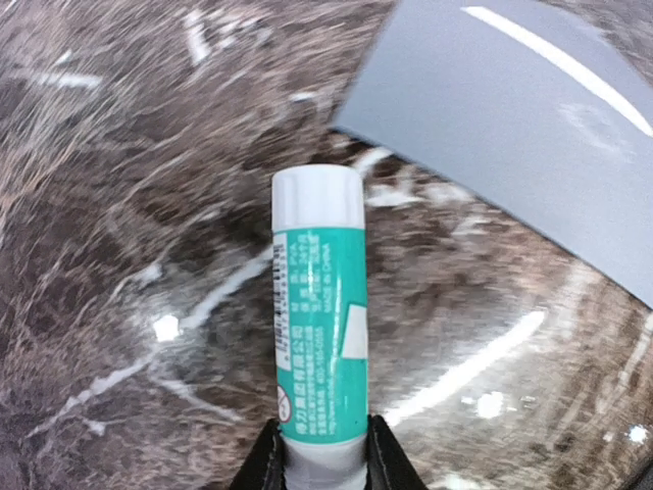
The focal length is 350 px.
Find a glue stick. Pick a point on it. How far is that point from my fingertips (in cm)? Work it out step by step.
Where the fingertips would meet: pixel (326, 432), depth ≈ 9.2 cm
Glue stick: pixel (318, 214), depth ≈ 7.8 cm
Ahead = object depth − fingertip depth = 7.8 − 9.2 = -1.4 cm
Right of the fingertips ≈ -0.2 cm
Down from the fingertips ≈ -6.1 cm
Total distance = √(ahead² + right² + down²) = √((-1.4)² + (-0.2)² + (-6.1)²) = 6.3 cm
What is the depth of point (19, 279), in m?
0.120
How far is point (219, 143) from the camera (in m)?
0.133
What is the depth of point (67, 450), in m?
0.109
